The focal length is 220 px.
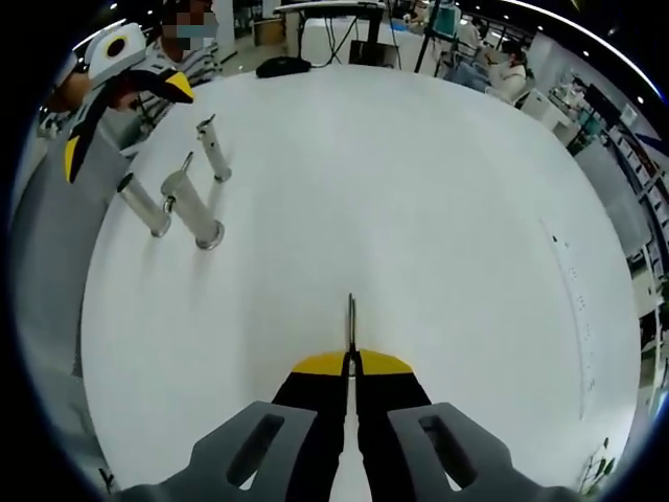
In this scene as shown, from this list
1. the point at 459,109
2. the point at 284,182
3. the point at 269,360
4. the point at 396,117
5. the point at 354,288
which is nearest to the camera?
the point at 269,360

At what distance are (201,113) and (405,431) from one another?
0.42m

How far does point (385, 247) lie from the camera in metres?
0.17

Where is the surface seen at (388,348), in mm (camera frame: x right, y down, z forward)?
(28, 62, 133)

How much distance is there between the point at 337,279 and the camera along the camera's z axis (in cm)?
15.1

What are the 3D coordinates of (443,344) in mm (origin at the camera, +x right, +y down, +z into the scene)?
(69, 64, 136)

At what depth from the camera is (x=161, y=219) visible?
0.461 feet

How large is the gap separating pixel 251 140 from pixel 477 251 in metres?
0.26

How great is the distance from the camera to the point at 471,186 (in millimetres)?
210

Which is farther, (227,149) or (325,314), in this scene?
(227,149)

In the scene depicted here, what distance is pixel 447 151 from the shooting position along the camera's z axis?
0.23m

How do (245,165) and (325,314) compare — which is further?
(245,165)

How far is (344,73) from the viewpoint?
0.33 m

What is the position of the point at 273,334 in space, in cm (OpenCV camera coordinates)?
(-4.7, 5.2, 13.1)

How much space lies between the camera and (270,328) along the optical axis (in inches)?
5.19

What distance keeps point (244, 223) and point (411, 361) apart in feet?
0.53

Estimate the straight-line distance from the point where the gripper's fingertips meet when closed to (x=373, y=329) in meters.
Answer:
0.02

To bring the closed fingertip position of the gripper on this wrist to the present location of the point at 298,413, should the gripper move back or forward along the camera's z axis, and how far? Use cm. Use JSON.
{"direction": "back", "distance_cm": 7.3}

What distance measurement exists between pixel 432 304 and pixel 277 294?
0.358ft

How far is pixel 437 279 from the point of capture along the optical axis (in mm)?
157

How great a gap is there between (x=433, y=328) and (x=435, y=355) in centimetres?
1.9

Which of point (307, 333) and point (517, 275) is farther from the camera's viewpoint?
point (517, 275)

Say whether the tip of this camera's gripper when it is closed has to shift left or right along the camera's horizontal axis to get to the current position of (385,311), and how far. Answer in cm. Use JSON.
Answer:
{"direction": "right", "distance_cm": 2.3}

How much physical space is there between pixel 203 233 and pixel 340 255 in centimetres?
10.2

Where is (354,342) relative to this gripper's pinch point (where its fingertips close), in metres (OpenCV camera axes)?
(0.002, -0.006, 0.005)

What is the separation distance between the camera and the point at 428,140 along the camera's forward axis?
239 mm

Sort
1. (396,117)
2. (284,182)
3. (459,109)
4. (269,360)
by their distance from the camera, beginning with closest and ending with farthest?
(269,360)
(284,182)
(396,117)
(459,109)
